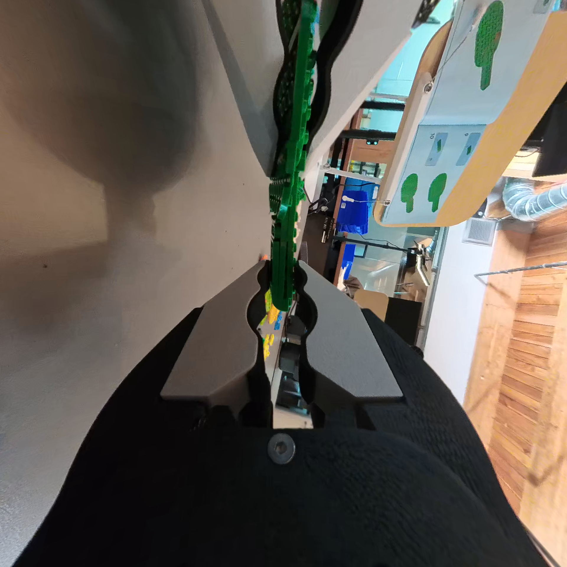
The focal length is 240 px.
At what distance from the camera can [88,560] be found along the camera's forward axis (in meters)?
0.04

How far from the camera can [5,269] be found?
0.06 metres

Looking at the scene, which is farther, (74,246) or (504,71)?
(504,71)

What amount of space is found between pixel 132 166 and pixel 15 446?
98 mm

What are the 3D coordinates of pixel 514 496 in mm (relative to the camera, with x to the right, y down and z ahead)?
(2771, 2552, 2849)

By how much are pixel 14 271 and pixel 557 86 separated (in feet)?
2.20

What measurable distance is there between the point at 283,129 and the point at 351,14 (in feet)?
0.12

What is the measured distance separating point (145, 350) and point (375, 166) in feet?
15.26

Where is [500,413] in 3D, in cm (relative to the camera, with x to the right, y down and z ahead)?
(301.1, 180.4, 330.6)

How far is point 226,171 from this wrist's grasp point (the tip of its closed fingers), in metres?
0.07

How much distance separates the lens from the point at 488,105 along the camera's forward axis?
1.253ft

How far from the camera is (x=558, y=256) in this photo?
9.548 ft

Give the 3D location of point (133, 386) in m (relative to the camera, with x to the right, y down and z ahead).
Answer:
(-0.042, 0.029, 0.067)

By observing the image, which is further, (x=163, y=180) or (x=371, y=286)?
(x=371, y=286)

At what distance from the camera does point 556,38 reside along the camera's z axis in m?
0.34

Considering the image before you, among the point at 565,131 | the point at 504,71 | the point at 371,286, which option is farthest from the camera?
the point at 371,286

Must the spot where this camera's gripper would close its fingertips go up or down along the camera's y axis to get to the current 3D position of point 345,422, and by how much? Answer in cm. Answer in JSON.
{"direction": "down", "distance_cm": 4.7}

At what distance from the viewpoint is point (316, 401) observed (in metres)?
0.07

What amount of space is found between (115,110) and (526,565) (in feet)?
0.48

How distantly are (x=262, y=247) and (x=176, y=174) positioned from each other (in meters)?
0.16

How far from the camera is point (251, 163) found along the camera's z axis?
0.643 ft

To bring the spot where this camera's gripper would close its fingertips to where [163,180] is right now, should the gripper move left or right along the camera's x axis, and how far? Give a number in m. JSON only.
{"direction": "left", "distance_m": 0.054}

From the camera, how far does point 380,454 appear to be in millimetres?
49

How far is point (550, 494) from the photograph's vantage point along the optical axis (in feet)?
7.32

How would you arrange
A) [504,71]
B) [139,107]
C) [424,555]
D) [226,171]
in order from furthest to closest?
[504,71]
[226,171]
[139,107]
[424,555]

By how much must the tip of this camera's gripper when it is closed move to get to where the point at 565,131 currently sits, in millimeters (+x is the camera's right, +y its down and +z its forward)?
(712, -369, 446)

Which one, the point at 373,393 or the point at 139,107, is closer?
the point at 373,393
